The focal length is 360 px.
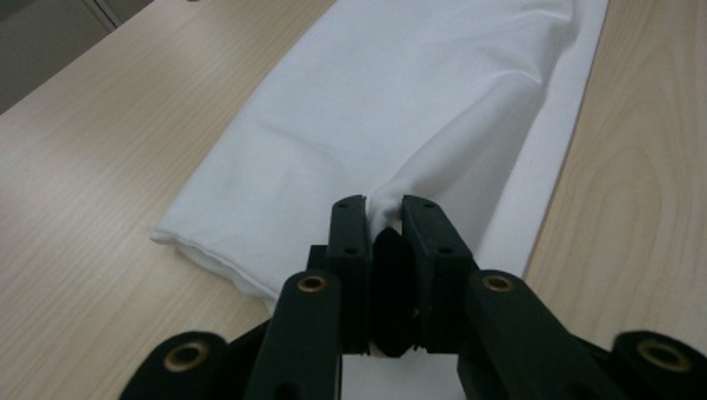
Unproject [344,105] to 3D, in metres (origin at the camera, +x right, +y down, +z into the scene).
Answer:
(-0.006, -0.057, 0.218)

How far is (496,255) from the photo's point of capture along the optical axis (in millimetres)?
149

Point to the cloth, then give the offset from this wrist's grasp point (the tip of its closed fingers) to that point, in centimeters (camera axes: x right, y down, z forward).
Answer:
[401, 100], offset (1.8, -6.5, 9.4)

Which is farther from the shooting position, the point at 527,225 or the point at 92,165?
the point at 92,165

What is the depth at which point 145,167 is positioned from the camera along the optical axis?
25.3 cm

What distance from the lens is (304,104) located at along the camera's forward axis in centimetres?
22.7

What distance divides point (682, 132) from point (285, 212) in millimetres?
187

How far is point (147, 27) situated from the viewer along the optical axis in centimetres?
41.3

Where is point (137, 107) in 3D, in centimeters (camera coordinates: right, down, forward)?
(-18.5, -7.9, 30.7)

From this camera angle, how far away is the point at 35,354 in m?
0.184

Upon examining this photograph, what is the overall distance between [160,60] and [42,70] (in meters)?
1.337

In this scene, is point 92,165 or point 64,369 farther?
point 92,165

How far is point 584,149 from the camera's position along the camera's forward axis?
0.554 ft

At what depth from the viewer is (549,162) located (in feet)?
0.554

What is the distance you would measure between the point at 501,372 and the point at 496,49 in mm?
198

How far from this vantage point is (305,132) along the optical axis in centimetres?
21.3

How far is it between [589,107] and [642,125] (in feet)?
0.080
